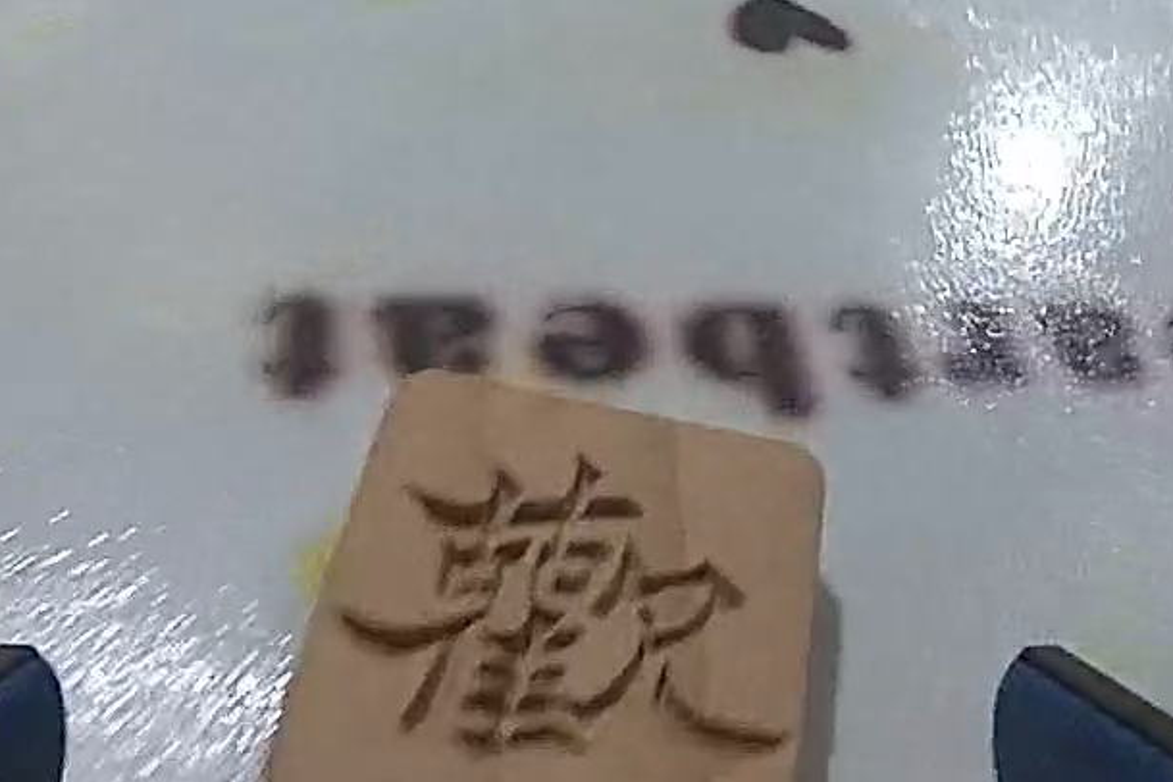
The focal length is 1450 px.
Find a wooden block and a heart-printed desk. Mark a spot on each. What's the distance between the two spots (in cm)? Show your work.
Wooden block: at (567, 703), depth ~ 17.0 cm
Heart-printed desk: at (153, 116), depth ~ 27.4 cm
Difference across the image ~ 11.7 cm
Depth difference = 27.4 - 17.0 = 10.4 cm
Straight-line distance = sqrt(difference across the image**2 + depth difference**2) = sqrt(11.7**2 + 10.4**2) = 15.7 cm
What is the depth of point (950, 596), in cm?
20.9
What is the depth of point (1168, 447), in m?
0.23
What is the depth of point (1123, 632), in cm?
20.5
